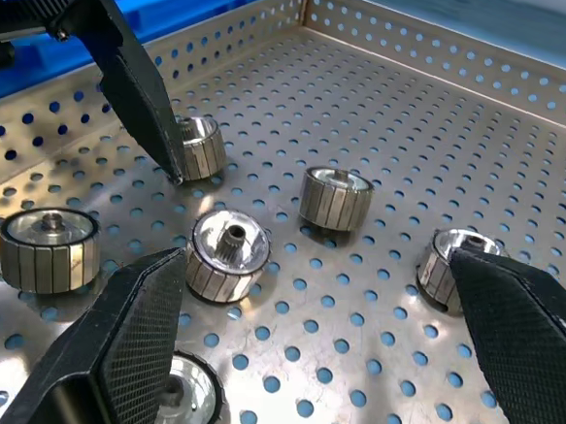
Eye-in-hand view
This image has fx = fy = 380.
- closer one? the spot at (x=302, y=227) / the spot at (x=150, y=67)
= spot at (x=150, y=67)
- The spot at (x=514, y=53) further away than the spot at (x=360, y=315)?
= Yes.
- What depth does the camera see the spot at (x=267, y=413) at, in centimeters? Leave out the unit.
= 13.9
- I want to know how far the spot at (x=267, y=92) is from the spot at (x=360, y=315). Give it in centimeters. Leave out the unit.
= 19.5
- Which one is more distant from the lens: the spot at (x=267, y=92) or the spot at (x=279, y=311)?
= spot at (x=267, y=92)
- How distant is the spot at (x=279, y=311) from the spot at (x=302, y=227), in centimeters? Leave out the unit.
= 5.3
